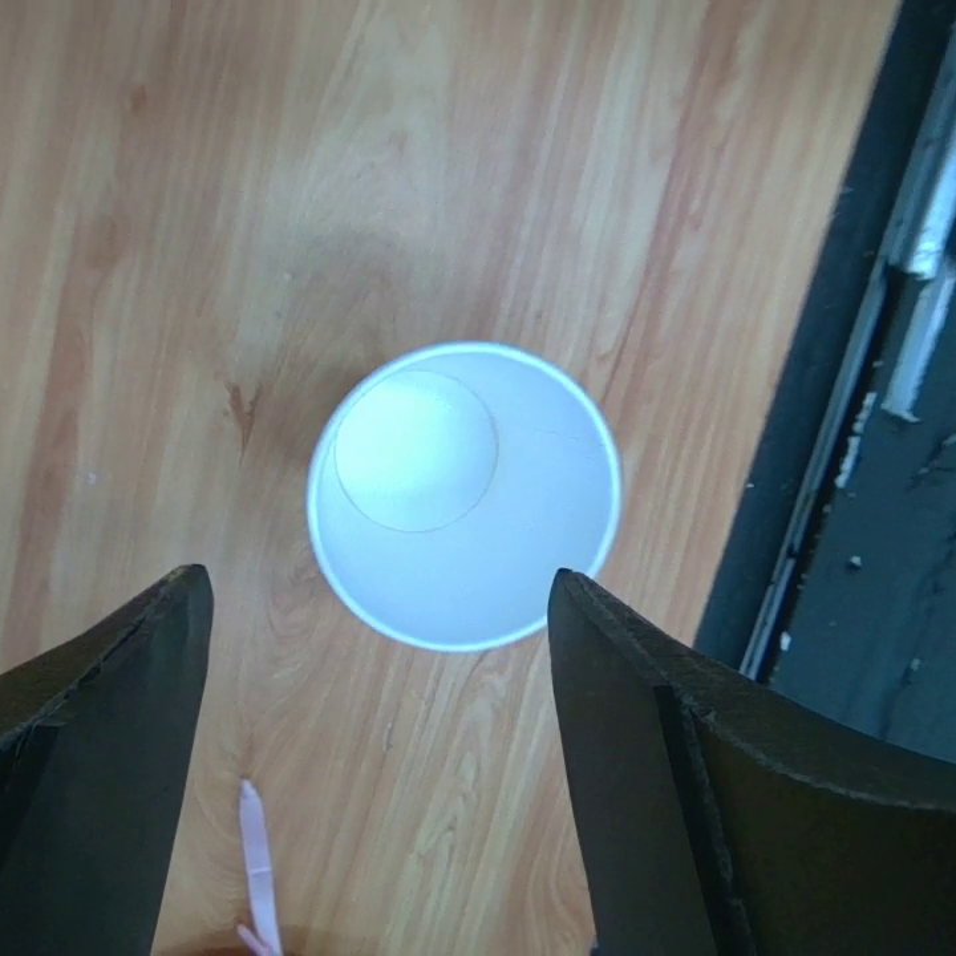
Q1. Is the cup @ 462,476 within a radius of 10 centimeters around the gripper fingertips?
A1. No.

